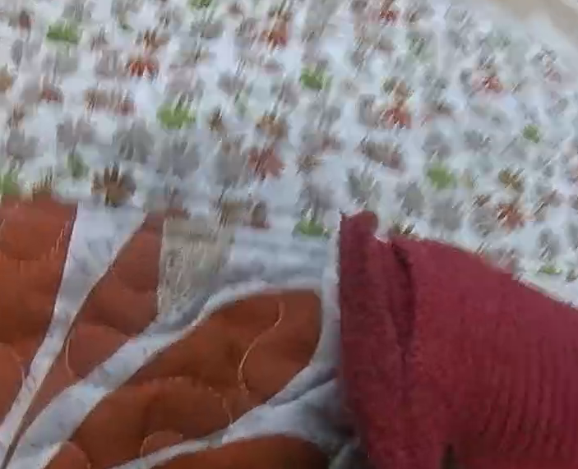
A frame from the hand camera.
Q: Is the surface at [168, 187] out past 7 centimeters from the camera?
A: Yes.
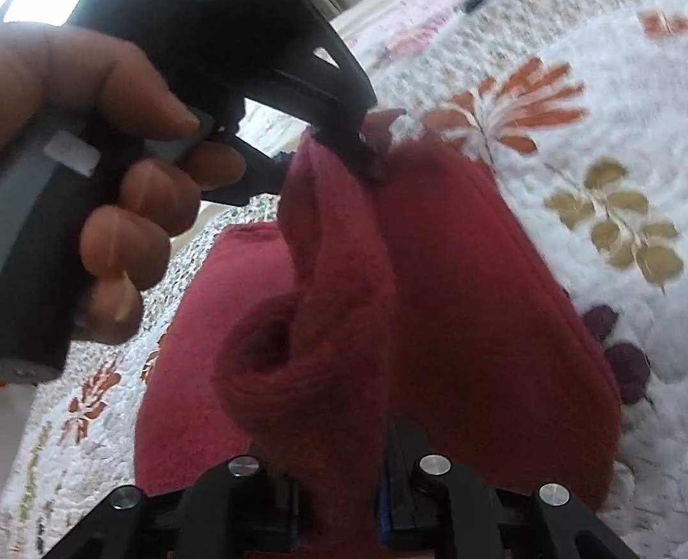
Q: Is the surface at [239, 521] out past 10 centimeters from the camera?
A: No.
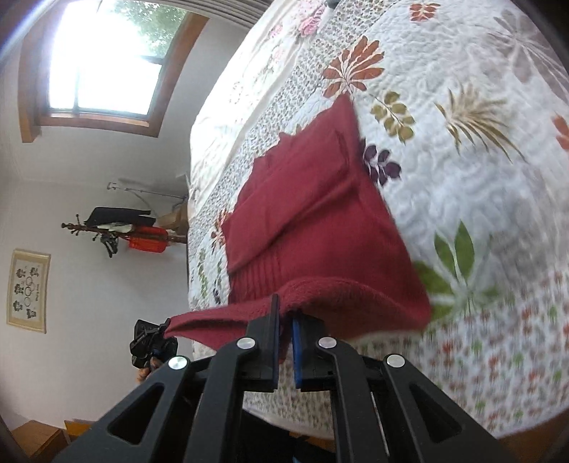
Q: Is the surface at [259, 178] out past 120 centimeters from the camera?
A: No.
